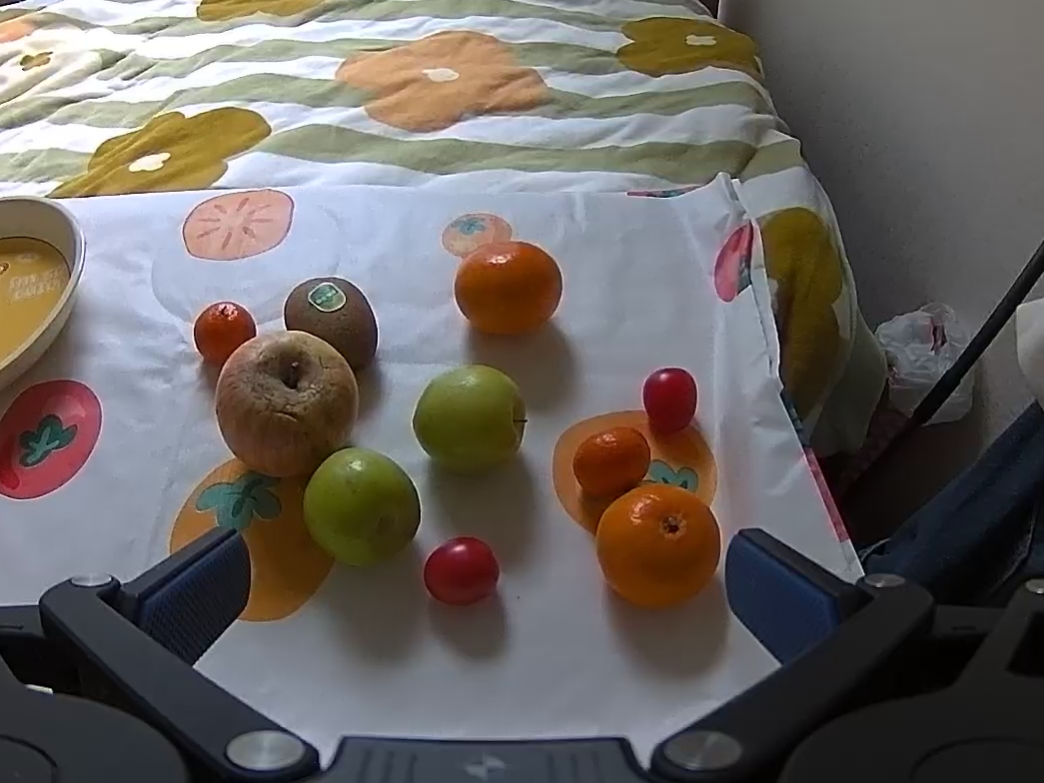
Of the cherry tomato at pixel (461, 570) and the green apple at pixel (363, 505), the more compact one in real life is the cherry tomato.
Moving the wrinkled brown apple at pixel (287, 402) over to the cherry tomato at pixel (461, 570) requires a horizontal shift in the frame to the right.
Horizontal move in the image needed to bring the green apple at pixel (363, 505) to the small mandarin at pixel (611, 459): right.
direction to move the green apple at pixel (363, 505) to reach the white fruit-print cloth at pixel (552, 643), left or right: right
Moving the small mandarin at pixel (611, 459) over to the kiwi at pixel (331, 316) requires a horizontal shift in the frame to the left.
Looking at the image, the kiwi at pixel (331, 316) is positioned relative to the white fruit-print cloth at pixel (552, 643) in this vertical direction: up.
